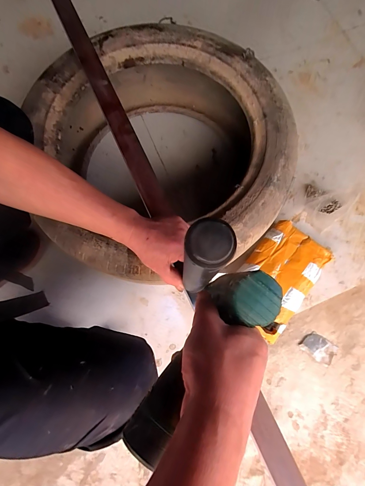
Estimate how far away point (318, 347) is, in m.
0.75
